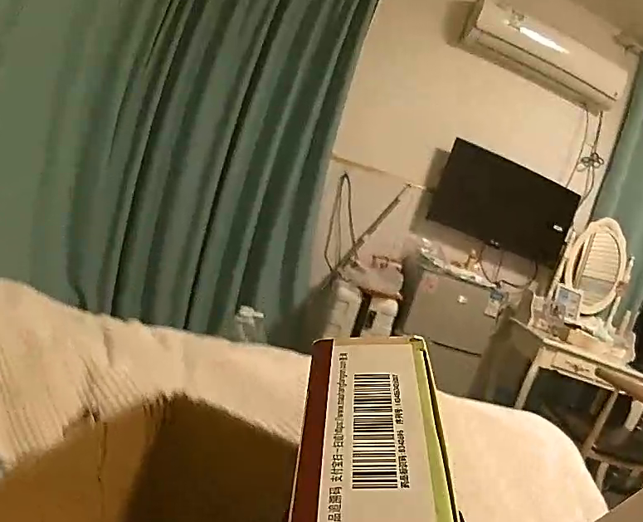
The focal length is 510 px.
[request] Checking: how far is the point at (584, 120) from my camera right now in meters? Reply in plain English.
[reply] Roughly 2.41 m from the viewpoint.
[request] distance from camera to the point at (598, 158) in meters? Reply in plain English.
[reply] 2.42 m.
[request] what is distance of the cardboard box located at (73, 514) to the camera
In meters, please. Reply in plain English.
[reply] The cardboard box located at (73, 514) sits about 0.31 m away.
[request] I need to know: is the narrow box located at (378, 459) nearer the camera than the point at (50, 41) is?
[reply] Yes.
[request] How far is it from the point at (584, 120) over to the narrow box located at (378, 459) in meters? Reply in plain English.
[reply] I'd say 2.82 m.
[request] The point at (567, 83): more than 1.3 m from the lens or not?
[reply] Yes.
